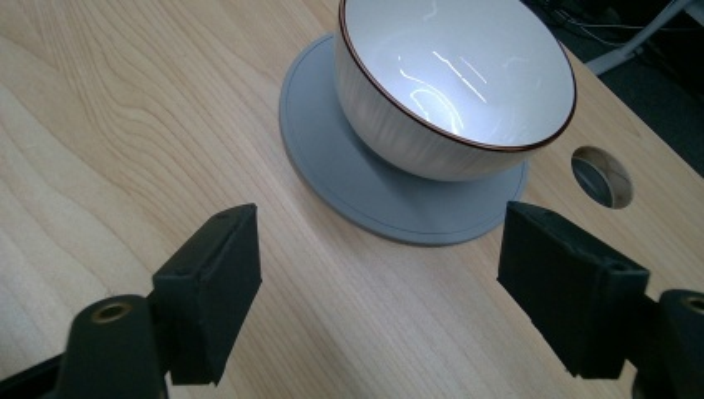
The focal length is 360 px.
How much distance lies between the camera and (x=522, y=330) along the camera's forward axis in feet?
0.607

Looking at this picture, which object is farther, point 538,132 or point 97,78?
point 97,78

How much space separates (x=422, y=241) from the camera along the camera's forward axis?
188 millimetres

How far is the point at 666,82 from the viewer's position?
1619 millimetres

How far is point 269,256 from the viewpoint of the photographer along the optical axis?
16.9cm

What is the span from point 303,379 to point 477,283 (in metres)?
0.100

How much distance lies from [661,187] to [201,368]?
0.326 meters

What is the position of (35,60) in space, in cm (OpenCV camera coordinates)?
(-16.0, -7.0, 18.2)

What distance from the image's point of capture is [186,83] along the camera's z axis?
19.8 centimetres

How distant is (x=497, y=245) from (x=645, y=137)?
187mm

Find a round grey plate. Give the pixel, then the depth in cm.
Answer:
(349, 178), 19.2 cm

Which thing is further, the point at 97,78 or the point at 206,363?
the point at 97,78

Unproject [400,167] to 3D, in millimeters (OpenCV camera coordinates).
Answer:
(23, -15, 167)

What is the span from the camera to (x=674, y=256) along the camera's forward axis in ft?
0.777

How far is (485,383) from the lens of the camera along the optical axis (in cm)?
16.9

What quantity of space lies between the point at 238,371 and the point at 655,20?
1.892 metres

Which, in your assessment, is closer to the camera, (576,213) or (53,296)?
(53,296)

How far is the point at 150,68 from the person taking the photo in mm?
196
